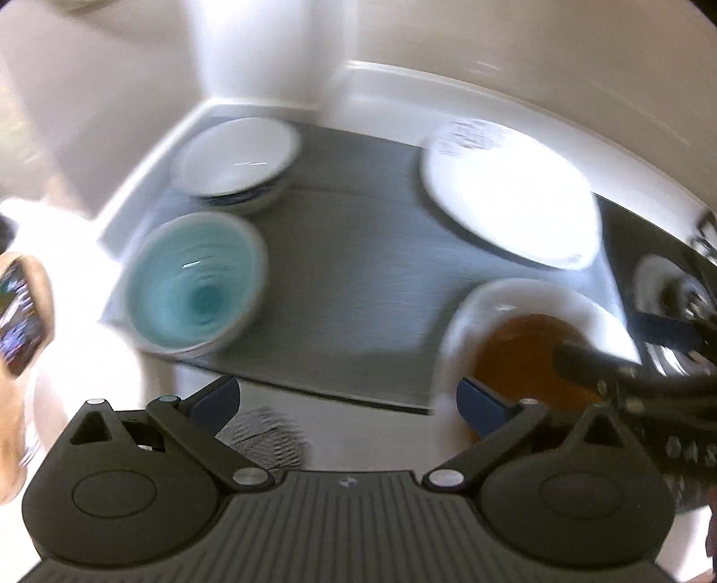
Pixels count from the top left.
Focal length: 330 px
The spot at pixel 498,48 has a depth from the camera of 31.2 centimeters.
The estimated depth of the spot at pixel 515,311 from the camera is 25.3 centimeters.
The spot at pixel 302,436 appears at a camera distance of 22.4 centimeters.
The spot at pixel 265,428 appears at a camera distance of 22.4 centimeters.
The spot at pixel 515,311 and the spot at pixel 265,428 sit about 21.8 centimeters from each other.
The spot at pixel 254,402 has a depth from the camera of 23.3 centimeters.
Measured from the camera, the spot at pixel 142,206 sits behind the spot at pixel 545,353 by 4.5 centimeters.
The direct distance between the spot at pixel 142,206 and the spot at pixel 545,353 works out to 41.1 centimeters.
